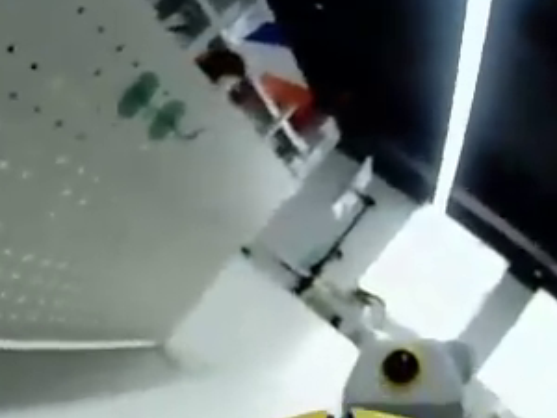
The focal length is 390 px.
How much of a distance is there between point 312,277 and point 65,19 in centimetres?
226.3

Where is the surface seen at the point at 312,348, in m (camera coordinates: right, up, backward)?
(0.118, -0.510, -1.384)

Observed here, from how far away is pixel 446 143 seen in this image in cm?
364.5

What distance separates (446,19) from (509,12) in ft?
1.943

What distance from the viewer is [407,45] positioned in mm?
3045

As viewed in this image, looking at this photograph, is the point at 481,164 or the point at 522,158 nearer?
the point at 522,158

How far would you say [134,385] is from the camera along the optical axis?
0.486 metres

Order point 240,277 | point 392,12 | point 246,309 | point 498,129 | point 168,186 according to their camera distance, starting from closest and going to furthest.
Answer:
point 168,186
point 246,309
point 240,277
point 392,12
point 498,129

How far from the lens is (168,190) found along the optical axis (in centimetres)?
43.9

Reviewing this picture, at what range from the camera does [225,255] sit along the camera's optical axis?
64.0 cm

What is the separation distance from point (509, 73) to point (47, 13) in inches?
117.38

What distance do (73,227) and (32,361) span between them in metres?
0.177

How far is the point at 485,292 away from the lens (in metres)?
4.878

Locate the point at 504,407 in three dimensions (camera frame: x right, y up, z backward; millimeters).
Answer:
(2950, -2677, -4168)

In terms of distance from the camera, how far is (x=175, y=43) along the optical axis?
321mm

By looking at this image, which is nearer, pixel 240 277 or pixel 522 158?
pixel 240 277

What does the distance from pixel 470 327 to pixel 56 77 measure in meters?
5.558

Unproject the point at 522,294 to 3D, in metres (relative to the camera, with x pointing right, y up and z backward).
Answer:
(3.386, -1.188, -4.670)

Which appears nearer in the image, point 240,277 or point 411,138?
point 240,277

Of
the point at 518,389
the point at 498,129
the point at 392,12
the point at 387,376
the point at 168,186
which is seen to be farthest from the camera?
the point at 518,389

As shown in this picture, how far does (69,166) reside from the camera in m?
0.314

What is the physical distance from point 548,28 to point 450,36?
0.880 m

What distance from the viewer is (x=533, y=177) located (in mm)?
3194
